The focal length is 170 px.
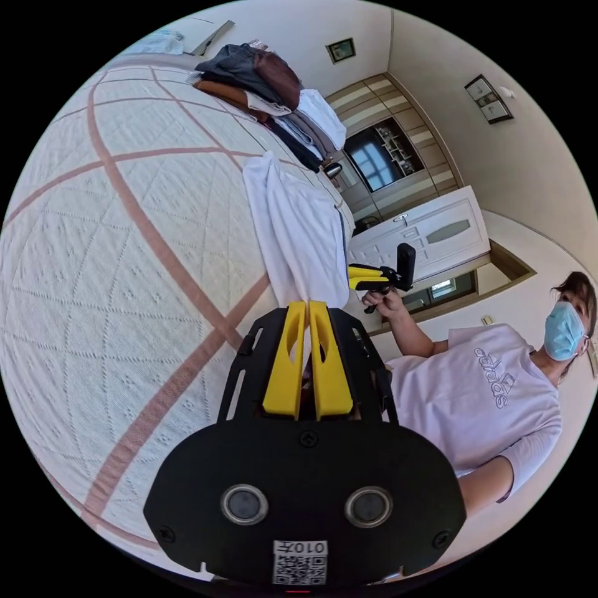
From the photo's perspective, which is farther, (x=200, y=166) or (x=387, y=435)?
(x=200, y=166)

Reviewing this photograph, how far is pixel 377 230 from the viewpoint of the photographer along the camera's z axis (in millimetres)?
2060

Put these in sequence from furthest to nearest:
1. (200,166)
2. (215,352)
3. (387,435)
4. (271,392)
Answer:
(200,166)
(215,352)
(271,392)
(387,435)

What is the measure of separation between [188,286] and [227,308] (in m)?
0.037

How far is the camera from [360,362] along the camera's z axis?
3.07 inches

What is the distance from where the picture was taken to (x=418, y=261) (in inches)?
79.20

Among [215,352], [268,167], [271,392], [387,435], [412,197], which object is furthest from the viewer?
[412,197]

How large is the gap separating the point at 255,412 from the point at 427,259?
2.654 meters

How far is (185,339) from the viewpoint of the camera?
0.104 m

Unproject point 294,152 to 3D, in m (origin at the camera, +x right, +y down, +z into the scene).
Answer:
(-0.027, -0.602, 0.530)

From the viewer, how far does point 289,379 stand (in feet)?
0.239

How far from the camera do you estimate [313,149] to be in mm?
528

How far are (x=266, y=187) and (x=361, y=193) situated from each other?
11.947ft

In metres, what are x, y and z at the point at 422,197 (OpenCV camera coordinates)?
(2.403, -2.157, 2.549)

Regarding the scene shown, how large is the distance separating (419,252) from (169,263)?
258.2cm

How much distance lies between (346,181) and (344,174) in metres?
0.160

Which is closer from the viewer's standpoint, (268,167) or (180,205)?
(180,205)

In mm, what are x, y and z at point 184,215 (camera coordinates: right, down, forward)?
(-107, -83, 126)

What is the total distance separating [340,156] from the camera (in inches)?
102.96

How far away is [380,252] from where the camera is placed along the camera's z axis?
2226mm

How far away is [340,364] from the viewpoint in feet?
0.257

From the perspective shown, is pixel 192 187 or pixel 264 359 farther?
pixel 192 187

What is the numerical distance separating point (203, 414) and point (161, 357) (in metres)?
0.048
